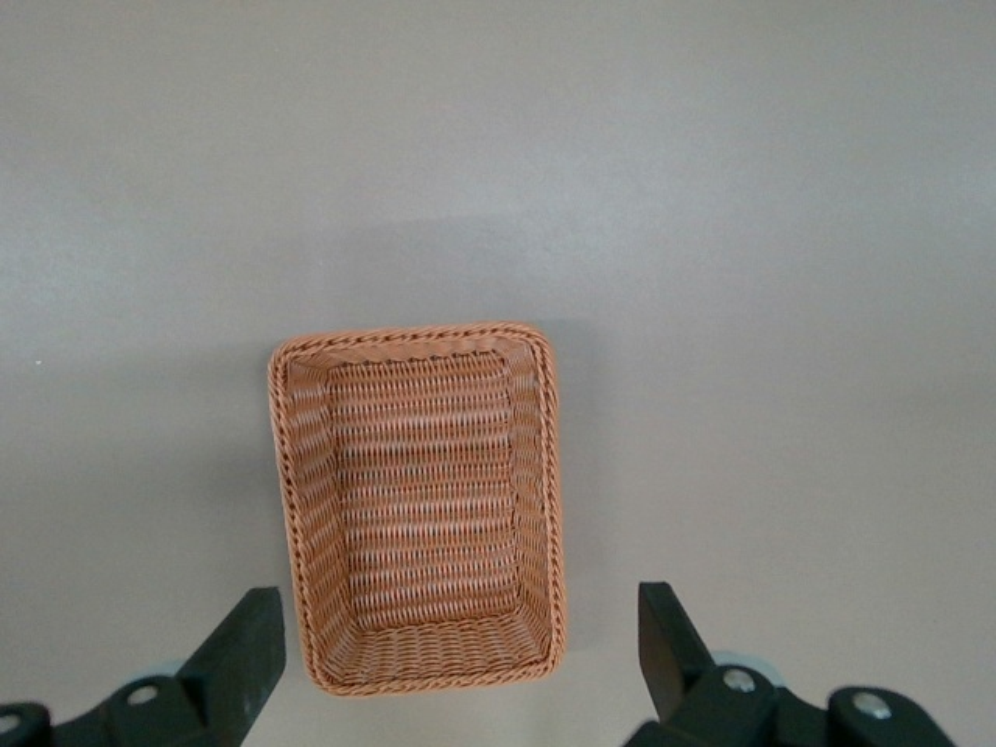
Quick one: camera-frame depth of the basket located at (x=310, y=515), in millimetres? about 542 mm
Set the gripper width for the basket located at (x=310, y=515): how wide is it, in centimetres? about 24.2 cm
